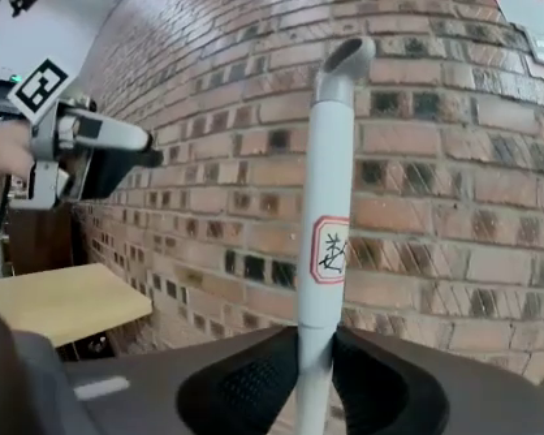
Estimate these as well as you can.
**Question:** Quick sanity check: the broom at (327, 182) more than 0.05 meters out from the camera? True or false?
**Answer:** True.

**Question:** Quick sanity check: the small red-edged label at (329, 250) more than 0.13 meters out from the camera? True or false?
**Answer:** False.

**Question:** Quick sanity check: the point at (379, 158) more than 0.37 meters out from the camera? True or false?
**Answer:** False.

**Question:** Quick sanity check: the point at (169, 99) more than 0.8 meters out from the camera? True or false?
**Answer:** False.

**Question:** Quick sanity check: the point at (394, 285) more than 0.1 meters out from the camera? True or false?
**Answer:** True.

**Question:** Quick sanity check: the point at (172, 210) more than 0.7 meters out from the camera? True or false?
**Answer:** False.

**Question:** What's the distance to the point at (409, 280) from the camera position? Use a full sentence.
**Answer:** Looking through the camera, the point at (409, 280) is about 0.229 meters away.

